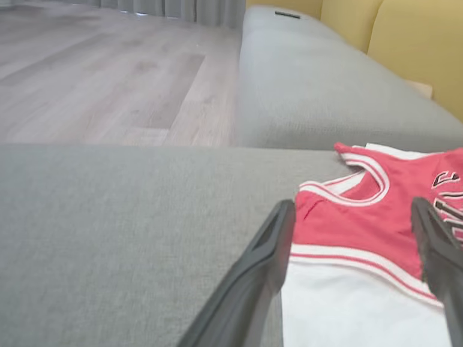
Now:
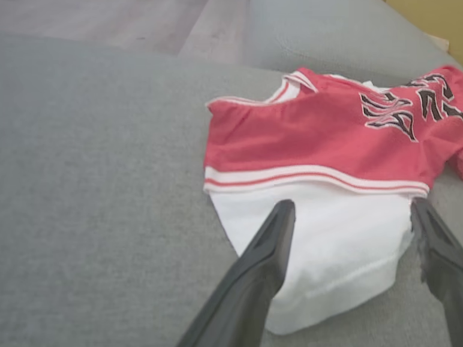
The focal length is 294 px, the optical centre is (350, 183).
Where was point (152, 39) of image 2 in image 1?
[146, 111]
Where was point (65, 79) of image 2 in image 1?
[54, 199]
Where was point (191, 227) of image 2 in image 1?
out of view
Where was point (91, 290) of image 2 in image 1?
out of view
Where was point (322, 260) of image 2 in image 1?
out of view
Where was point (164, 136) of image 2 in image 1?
[155, 257]
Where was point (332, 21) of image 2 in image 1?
[318, 85]
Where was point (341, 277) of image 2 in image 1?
out of view
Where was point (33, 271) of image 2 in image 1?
out of view
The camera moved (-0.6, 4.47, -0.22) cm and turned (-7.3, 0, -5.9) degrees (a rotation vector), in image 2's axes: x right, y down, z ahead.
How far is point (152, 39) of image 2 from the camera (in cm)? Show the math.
Match in image 1: (146, 111)
Lens distortion: too large to triangulate
Depth ≈ 110.9 cm
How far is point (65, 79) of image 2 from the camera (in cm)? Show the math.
Match in image 1: (54, 199)
Lens distortion: too large to triangulate
Depth ≈ 23.0 cm
